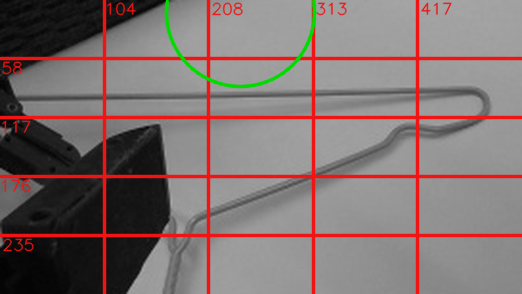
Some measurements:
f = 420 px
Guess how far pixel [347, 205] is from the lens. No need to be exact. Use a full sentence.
Relative to the camera, pixel [347, 205] sits at a depth of 0.24 m.
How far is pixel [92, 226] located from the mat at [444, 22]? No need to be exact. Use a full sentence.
Pixel [92, 226] and the mat at [444, 22] sit about 0.35 m from each other.
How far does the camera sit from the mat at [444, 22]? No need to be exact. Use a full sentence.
The z-distance from the camera to the mat at [444, 22] is 0.34 m.
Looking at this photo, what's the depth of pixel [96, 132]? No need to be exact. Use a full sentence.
The camera sees pixel [96, 132] at a depth of 0.32 m.
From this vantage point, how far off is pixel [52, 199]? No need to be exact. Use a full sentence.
The distance between the camera and pixel [52, 199] comes out to 0.07 m.
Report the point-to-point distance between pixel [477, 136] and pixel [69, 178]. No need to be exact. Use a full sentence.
The vector from pixel [477, 136] to pixel [69, 178] has a length of 0.24 m.
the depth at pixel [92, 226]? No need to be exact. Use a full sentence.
Seen from the camera, pixel [92, 226] lies at a depth of 0.07 m.
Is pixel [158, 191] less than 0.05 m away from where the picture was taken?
nope
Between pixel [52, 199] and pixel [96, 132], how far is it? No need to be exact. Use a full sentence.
Between pixel [96, 132] and pixel [52, 199], the distance is 0.27 m.
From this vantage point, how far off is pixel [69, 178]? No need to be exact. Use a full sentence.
The scene depth at pixel [69, 178] is 0.08 m.
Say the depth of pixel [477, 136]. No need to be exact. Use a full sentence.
The distance between the camera and pixel [477, 136] comes out to 0.25 m.
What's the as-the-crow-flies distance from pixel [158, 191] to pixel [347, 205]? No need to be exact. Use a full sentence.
In the real scene, pixel [158, 191] and pixel [347, 205] are separated by 0.16 m, point to point.
